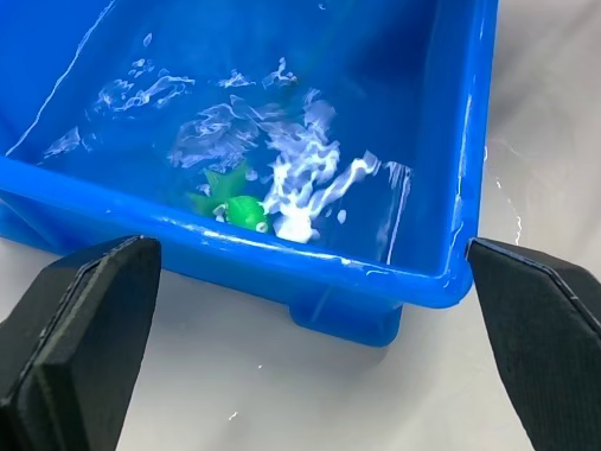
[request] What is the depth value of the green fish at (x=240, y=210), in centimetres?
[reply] roughly 18 cm
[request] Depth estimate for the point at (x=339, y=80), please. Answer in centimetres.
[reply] roughly 22 cm
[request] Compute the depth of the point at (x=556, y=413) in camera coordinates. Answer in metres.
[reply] roughly 0.07 m
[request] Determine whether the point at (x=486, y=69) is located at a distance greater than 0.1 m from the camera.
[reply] yes
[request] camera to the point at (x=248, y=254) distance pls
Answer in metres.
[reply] roughly 0.12 m
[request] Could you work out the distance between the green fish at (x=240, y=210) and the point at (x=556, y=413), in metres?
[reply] roughly 0.14 m
